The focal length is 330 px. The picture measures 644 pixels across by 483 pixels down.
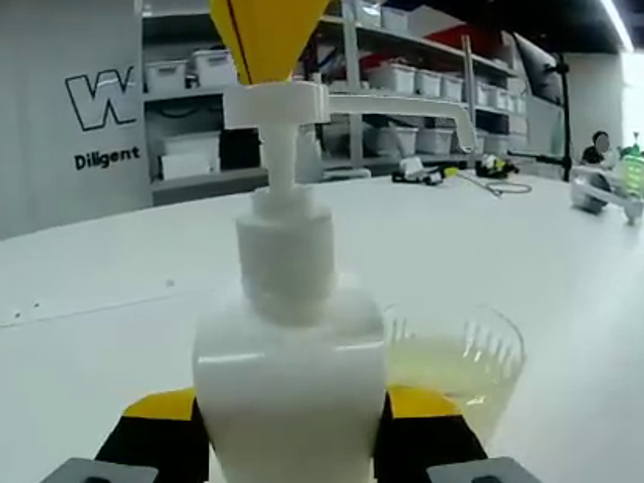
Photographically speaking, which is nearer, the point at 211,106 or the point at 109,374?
the point at 109,374

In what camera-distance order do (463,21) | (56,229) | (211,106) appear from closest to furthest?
(56,229) → (211,106) → (463,21)

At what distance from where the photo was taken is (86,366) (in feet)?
0.764

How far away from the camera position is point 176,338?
11.48 inches

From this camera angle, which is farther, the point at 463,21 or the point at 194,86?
the point at 463,21

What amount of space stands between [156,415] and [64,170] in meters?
2.550

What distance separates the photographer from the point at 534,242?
1.742 ft

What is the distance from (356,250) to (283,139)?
0.442m

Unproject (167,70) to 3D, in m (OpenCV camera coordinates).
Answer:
(-0.939, -1.081, 1.698)

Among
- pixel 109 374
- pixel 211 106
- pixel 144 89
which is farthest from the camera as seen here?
pixel 211 106

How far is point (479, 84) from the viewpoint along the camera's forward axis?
2.868 meters

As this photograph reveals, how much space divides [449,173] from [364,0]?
1.889 meters

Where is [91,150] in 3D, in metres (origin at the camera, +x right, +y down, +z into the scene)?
(-1.635, -0.672, 1.876)

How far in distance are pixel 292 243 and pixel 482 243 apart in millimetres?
535

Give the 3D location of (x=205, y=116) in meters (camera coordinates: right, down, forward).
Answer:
(-0.832, -0.919, 2.164)

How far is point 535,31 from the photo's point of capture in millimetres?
3250

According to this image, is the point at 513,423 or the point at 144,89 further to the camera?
the point at 144,89

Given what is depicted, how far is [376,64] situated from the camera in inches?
108.24

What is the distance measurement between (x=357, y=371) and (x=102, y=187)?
2.526 metres

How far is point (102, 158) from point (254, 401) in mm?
2504

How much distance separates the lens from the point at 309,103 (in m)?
0.088

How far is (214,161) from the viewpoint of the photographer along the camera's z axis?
6.702 ft

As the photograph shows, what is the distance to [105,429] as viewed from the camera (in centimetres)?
17.1
